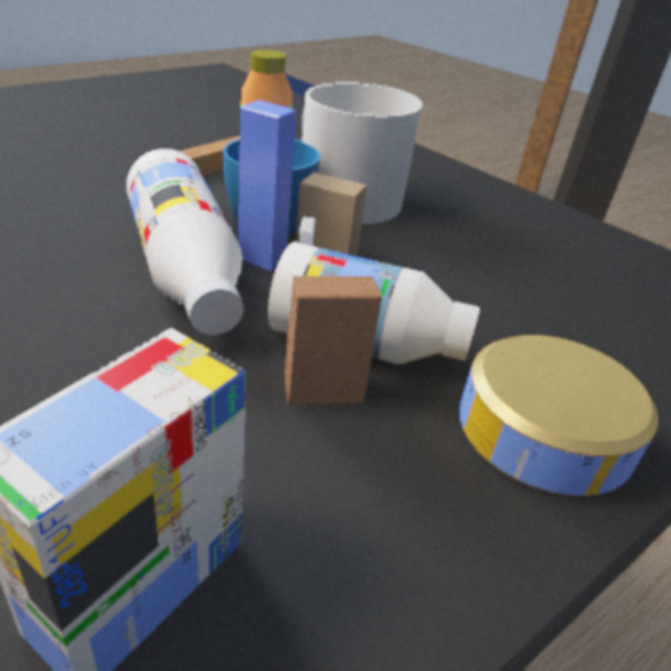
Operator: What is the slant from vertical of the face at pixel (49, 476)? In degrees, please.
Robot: 90°
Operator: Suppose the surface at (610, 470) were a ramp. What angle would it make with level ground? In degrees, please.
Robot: 90°
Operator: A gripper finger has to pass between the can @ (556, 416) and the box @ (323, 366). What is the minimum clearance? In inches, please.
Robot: 2 inches
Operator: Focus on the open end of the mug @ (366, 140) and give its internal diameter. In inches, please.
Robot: 3 inches
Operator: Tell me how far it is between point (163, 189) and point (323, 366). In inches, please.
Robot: 7 inches
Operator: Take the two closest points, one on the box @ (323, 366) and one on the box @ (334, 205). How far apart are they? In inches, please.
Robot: 4 inches
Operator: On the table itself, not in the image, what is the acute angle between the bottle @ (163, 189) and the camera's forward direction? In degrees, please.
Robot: 26°
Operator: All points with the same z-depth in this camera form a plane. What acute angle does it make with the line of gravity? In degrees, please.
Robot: 36°
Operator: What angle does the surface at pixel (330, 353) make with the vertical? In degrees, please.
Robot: 0°
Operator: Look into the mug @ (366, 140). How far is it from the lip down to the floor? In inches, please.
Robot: 3 inches
